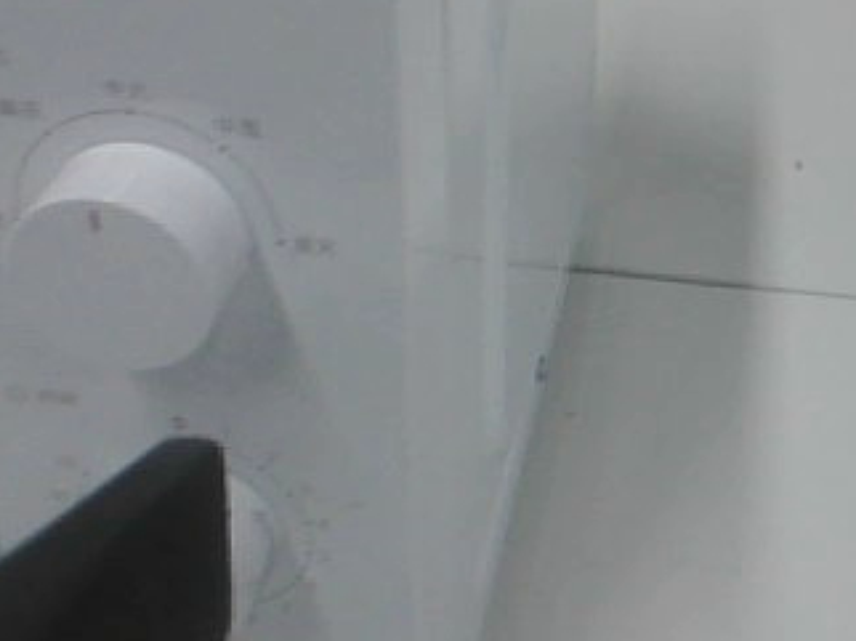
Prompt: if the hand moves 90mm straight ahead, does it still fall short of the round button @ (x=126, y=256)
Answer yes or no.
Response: yes

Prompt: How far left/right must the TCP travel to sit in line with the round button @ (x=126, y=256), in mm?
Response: 80mm left, roughly.

